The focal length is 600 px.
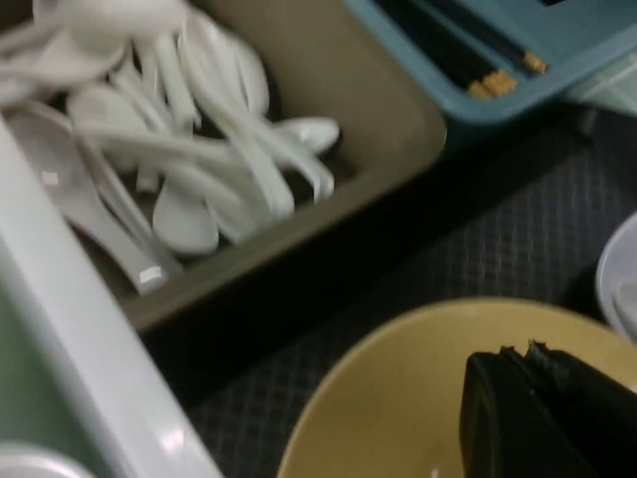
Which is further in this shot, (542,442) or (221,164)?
(221,164)

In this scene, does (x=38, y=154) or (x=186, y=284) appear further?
(x=38, y=154)

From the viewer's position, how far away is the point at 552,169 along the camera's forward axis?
0.47 metres

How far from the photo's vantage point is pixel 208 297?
0.26m

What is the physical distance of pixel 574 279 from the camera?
41.8 centimetres

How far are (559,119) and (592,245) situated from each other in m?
0.11

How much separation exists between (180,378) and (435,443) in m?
0.14

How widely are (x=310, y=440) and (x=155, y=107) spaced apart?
0.810 ft

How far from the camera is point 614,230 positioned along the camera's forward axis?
1.467 ft

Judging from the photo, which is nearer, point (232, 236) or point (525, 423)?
point (525, 423)

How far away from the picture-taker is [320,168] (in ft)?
1.16

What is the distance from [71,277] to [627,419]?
16.6 centimetres

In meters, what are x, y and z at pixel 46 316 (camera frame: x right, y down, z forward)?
(-0.087, 0.025, 0.190)

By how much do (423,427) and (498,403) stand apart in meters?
0.22

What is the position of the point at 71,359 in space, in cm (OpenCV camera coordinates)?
(-7.7, 3.8, 18.4)

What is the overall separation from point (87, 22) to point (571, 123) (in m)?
0.36

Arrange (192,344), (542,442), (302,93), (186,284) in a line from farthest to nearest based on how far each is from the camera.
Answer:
(302,93) > (192,344) > (186,284) > (542,442)

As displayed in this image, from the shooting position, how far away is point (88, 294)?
0.20 metres

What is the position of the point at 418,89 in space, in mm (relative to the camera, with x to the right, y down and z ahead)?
(58, -87, 351)

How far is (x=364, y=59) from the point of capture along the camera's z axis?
14.45 inches

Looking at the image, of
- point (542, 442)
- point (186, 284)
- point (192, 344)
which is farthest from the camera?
point (192, 344)

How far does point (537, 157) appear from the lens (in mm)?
473

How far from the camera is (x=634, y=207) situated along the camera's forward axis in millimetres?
462
